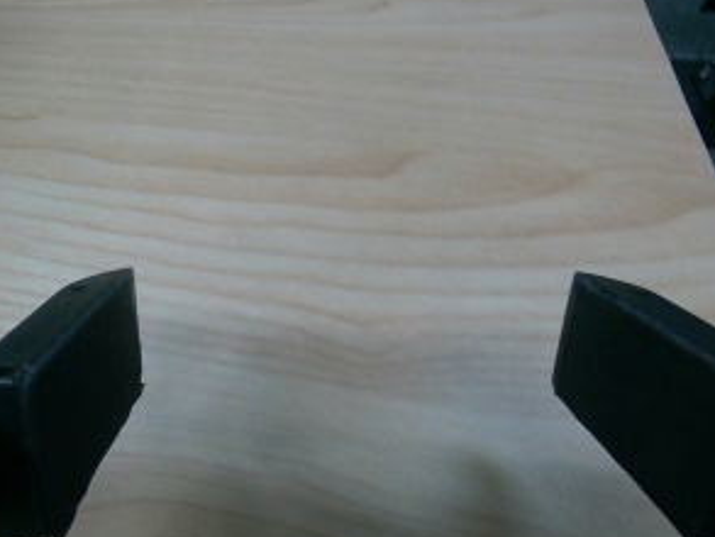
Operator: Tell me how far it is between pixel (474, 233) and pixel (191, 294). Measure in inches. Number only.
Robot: 3
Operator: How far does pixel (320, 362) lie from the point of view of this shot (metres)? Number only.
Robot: 0.13
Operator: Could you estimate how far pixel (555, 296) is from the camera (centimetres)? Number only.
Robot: 15
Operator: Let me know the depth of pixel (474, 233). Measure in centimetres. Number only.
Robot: 16
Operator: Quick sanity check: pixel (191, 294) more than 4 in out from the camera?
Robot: yes
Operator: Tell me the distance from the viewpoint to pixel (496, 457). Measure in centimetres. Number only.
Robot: 12
